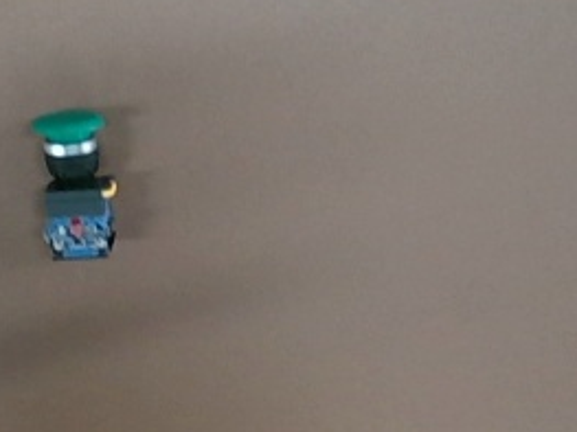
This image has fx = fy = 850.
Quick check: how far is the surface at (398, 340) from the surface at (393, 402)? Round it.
Roughly 4cm
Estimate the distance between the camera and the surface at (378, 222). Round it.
Roughly 51cm
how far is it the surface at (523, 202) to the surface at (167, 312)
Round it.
Roughly 22cm
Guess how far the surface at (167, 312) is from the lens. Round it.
Roughly 52cm
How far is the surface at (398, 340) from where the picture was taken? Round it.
Roughly 53cm
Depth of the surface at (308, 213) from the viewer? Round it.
Roughly 51cm
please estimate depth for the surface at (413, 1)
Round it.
Roughly 48cm
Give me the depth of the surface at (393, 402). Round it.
Roughly 54cm
